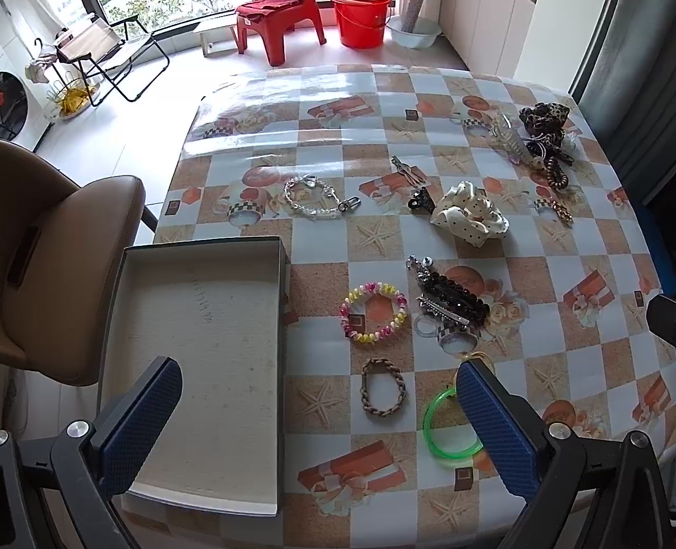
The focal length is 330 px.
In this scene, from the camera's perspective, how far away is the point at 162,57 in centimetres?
165.0

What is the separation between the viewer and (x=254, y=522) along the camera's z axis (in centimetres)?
25.6

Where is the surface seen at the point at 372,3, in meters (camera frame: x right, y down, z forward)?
(0.200, -1.359, 1.233)

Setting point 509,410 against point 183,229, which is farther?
point 183,229

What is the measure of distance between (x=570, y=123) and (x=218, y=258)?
677 mm

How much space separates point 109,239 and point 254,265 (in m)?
0.41

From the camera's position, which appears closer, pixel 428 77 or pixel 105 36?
pixel 428 77

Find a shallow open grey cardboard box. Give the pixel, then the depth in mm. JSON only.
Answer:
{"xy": [202, 264], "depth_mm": 371}

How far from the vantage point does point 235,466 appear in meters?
0.28

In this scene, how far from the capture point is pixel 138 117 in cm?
138.2

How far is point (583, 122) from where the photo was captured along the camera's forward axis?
19.18 inches

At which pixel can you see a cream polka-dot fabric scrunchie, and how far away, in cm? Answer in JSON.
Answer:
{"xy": [470, 215], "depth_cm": 37.0}

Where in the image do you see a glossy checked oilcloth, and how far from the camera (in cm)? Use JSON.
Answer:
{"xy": [419, 126], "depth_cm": 46.8}

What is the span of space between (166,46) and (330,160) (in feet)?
7.01

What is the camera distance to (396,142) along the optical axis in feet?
1.49

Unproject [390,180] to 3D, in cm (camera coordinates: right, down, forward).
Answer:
(7.2, -12.6, 42.6)

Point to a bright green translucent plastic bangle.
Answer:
[440,445]

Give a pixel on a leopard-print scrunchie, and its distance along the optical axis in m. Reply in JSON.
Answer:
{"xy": [543, 118], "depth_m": 0.428}

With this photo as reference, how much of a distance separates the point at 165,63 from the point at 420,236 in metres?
2.18

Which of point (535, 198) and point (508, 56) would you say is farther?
point (508, 56)

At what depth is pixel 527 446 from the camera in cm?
6.5

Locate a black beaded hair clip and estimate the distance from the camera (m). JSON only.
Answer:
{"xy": [451, 297], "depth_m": 0.350}

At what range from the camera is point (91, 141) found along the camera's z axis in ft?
4.41
